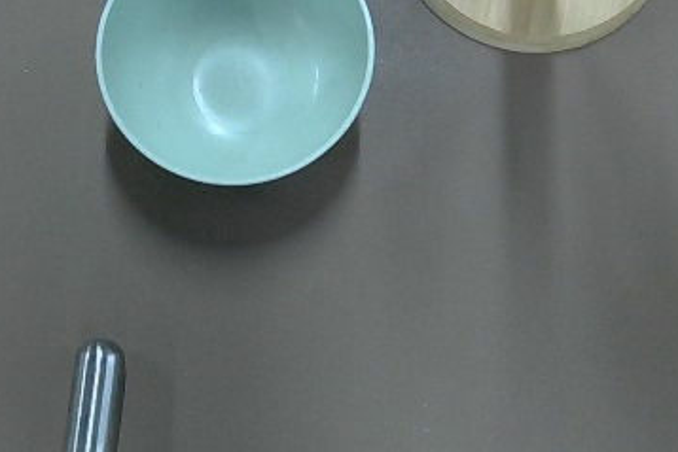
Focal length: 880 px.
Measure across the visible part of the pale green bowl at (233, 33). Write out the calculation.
Real span ≈ 13.4 cm
Opposite edges: (97, 52), (374, 52)
Apparent span = 374 − 97 = 277 px
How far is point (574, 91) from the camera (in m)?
0.469
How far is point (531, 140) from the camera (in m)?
0.465
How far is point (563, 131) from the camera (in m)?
0.465
